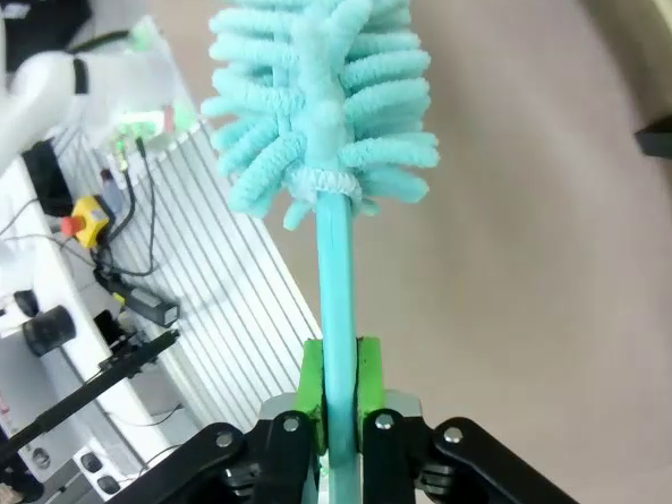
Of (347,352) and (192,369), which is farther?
(192,369)

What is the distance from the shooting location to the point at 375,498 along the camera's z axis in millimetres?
74

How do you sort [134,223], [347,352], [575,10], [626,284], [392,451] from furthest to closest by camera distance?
[134,223]
[626,284]
[575,10]
[347,352]
[392,451]

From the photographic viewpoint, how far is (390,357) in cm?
45.3

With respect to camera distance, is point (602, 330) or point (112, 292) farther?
point (112, 292)

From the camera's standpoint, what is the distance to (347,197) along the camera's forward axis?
0.375ft

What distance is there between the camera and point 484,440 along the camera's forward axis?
0.089 m

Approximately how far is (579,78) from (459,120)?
0.126 metres

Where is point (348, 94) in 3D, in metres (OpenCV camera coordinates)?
(0.004, -0.044, 0.110)

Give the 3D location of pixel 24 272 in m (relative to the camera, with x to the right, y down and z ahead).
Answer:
(-0.693, 0.039, 0.727)

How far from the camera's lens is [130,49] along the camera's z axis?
1.973 feet

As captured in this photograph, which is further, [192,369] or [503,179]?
[192,369]

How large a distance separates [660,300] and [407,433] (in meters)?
0.389

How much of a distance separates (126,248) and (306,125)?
0.758 m

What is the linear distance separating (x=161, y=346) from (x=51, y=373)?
52.2 centimetres

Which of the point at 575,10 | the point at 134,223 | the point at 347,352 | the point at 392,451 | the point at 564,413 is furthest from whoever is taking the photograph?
the point at 134,223

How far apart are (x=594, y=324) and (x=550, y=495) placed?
36.3 cm

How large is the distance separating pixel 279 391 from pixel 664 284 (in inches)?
24.64

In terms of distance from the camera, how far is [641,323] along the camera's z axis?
337mm

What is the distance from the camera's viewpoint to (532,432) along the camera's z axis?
41.1cm

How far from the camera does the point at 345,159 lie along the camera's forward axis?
0.108m

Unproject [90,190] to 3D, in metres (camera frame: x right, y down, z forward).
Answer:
(-0.509, -0.131, 0.740)

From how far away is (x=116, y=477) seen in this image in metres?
0.878
